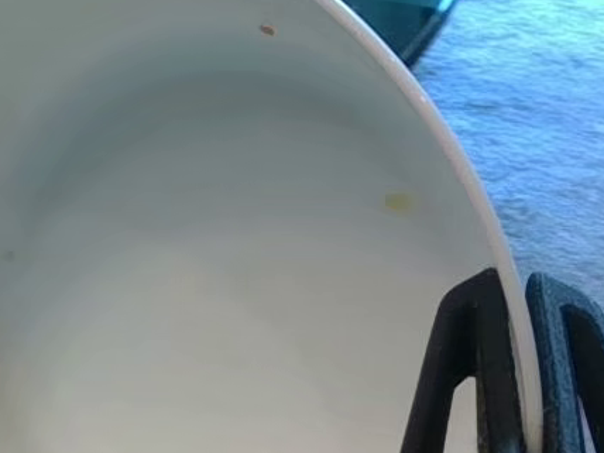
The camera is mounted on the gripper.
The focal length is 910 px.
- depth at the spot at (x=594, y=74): 1.38 metres
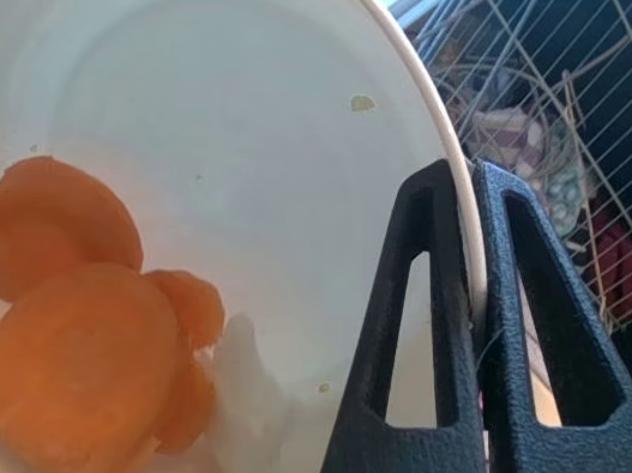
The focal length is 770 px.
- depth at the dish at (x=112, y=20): 0.16 metres
